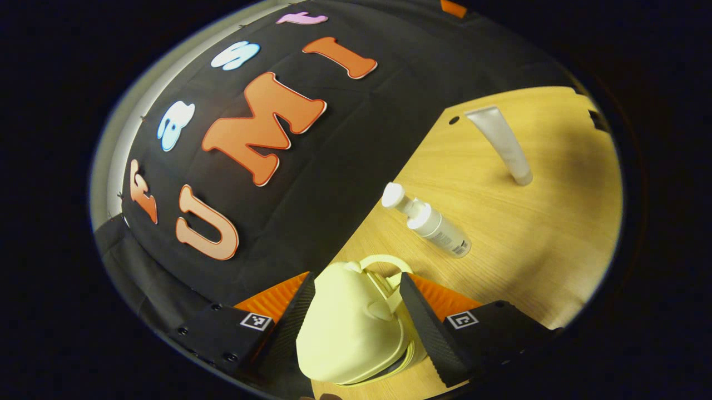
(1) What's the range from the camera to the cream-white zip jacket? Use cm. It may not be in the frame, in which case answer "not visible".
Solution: not visible
(2) Going by depth from the camera, is point 451,293 the nearer one relative to point 357,274? Reply YES or NO.
Solution: YES
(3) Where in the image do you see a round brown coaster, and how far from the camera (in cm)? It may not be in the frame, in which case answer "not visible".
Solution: not visible
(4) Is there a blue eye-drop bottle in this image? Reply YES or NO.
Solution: NO
